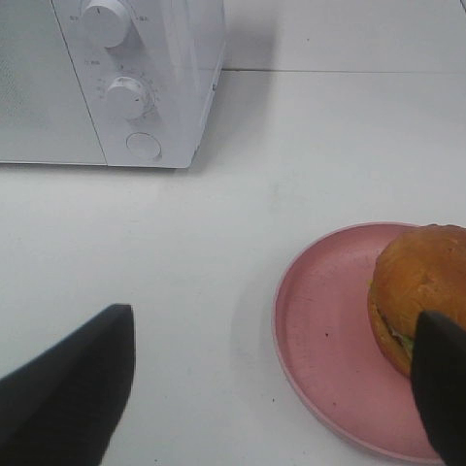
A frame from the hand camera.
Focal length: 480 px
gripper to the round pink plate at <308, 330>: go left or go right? Right, that's it.
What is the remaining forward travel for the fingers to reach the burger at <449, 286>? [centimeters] 18.0 cm ahead.
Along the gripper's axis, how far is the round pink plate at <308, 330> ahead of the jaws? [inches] About 9.6 in along the axis.
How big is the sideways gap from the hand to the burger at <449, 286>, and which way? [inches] Maybe 4.6 in to the right.
